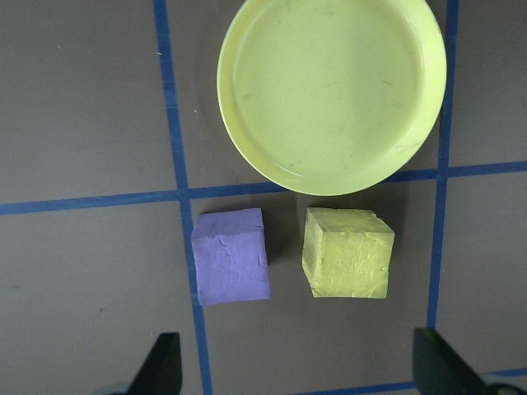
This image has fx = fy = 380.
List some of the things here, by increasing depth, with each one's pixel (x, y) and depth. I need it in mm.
purple cube: [230, 256]; 298 mm
yellow cube: [347, 253]; 301 mm
yellow plate: [320, 97]; 318 mm

